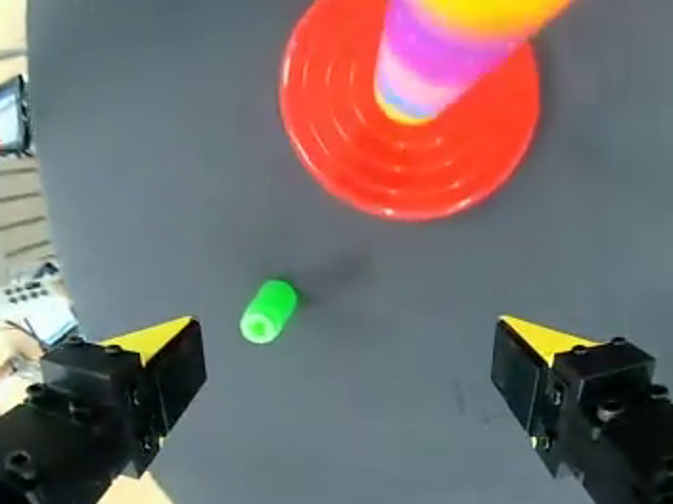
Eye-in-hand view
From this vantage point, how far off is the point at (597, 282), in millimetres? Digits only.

271

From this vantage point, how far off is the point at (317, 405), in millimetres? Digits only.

325

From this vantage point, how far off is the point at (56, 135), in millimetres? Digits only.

293

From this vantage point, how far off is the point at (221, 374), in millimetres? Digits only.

329

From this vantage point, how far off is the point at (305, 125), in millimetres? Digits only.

243

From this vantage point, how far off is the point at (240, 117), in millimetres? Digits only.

269

